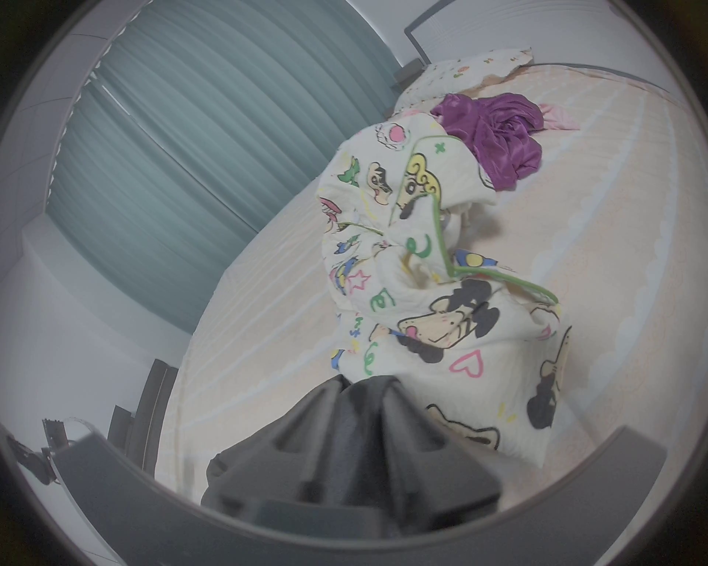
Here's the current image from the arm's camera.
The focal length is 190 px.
The distance from the camera to the spot at pixel (418, 117) is 14.6 centimeters.
Seen from the camera, the spot at pixel (256, 328) lies at a depth of 32.0 centimeters.
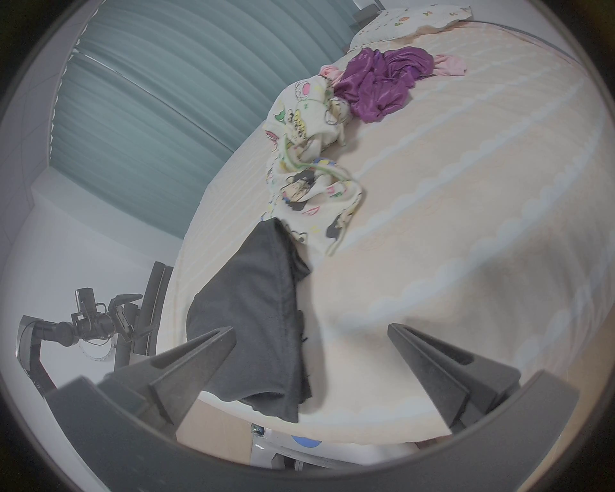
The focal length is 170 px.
The distance from the camera to the spot at pixel (284, 355) is 12.3 centimeters.
Seen from the camera, the spot at pixel (198, 344) lies at a depth of 6.2 centimeters.
